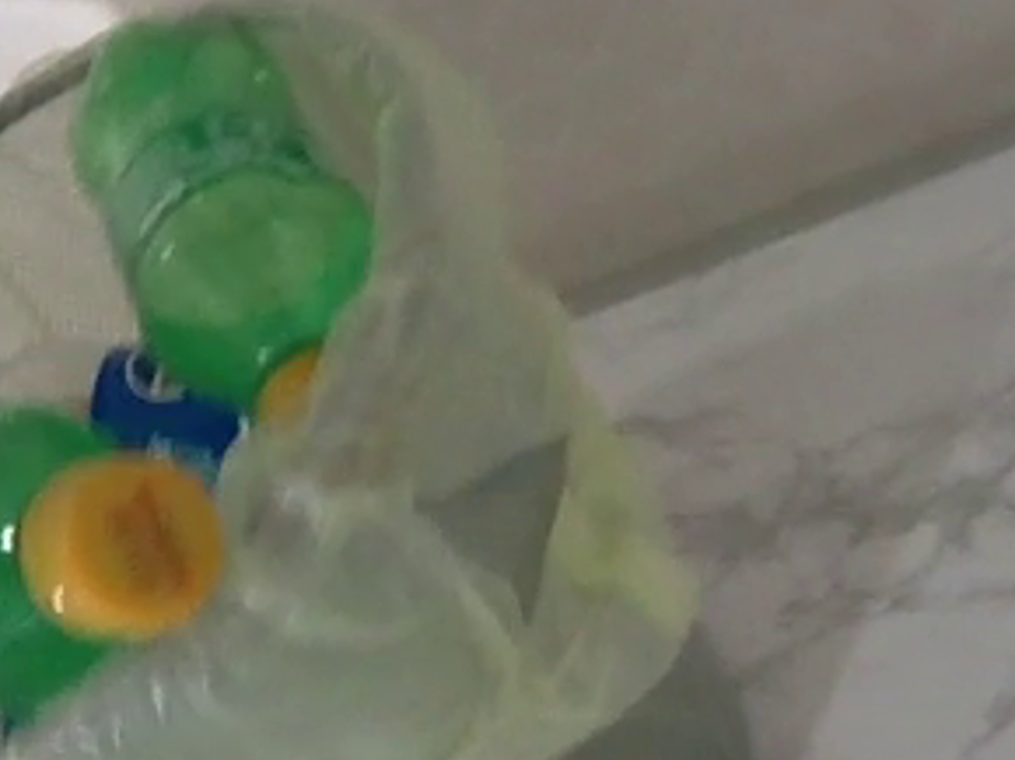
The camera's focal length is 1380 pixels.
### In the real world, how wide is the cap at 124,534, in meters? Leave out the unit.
0.034

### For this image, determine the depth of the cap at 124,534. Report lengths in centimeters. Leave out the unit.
23.2

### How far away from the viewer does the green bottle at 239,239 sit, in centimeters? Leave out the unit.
30.4

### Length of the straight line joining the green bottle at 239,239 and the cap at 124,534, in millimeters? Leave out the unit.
99

